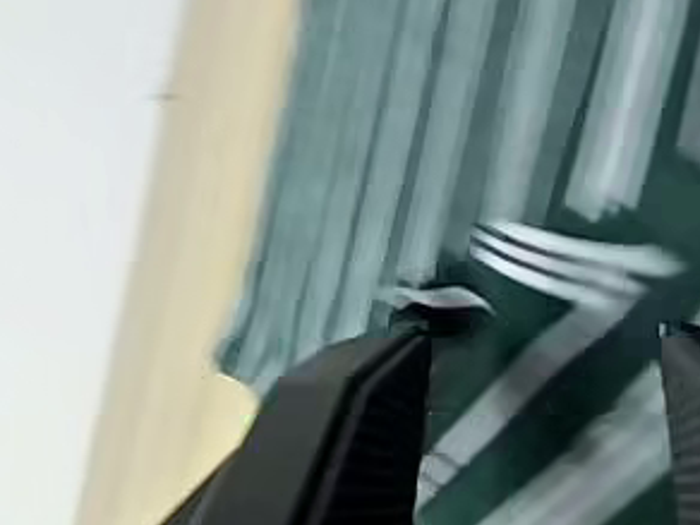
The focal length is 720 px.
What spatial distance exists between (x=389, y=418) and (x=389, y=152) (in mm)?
140

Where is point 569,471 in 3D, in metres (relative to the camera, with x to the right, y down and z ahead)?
(0.034, 0.033, 0.109)

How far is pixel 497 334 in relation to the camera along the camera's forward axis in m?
0.129

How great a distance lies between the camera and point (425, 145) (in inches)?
7.33

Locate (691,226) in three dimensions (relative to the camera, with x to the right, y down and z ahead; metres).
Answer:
(0.050, -0.005, 0.099)

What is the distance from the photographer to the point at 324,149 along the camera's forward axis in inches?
10.50

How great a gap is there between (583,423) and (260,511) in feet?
0.207

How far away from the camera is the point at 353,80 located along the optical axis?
0.818 ft

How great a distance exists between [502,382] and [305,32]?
22.3 centimetres

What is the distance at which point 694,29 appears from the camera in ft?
0.352

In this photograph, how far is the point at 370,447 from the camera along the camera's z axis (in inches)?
2.89

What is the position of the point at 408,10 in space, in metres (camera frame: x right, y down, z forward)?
(0.017, -0.074, 0.216)

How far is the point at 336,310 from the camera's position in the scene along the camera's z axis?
9.24 inches

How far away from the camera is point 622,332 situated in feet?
0.345

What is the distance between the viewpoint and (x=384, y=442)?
3.05 inches

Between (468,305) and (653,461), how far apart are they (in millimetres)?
51
